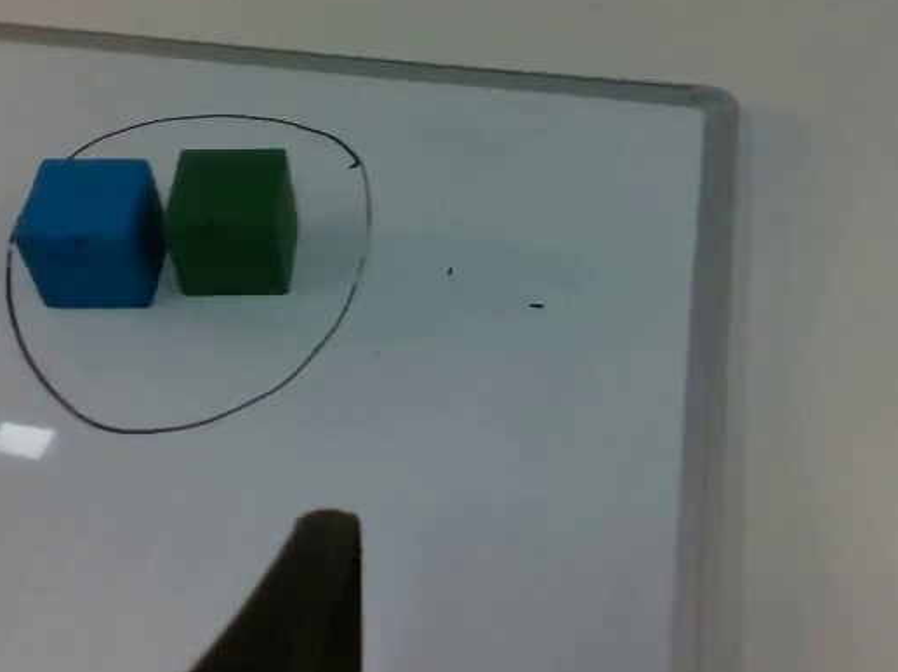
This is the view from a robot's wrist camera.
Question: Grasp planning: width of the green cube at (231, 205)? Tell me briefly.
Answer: Measured across, the green cube at (231, 205) comes to 6.3 centimetres.

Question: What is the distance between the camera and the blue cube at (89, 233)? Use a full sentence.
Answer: The image puts the blue cube at (89, 233) at a depth of 46.2 centimetres.

